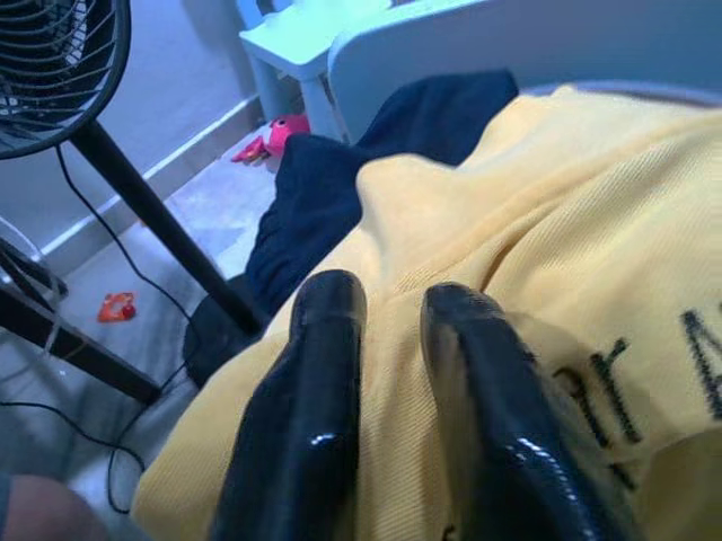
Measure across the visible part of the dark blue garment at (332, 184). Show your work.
Physical span ≈ 15.2 cm
Edges: (252, 250), (468, 74)
Span in pixels = √((468 - 252)² + (250 - 74)²) = 279 px
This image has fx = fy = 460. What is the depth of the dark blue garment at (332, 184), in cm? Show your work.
Distance = focal length · physical span / span in pixels = 460 · 15.2 / 279 = 25.1 cm
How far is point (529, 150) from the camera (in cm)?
15.5
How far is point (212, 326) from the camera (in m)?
0.965
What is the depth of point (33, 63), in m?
0.394
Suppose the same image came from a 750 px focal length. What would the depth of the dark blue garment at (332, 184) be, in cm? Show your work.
Distance = focal length · physical span / span in pixels = 750 · 15.2 / 279 = 40.9 cm
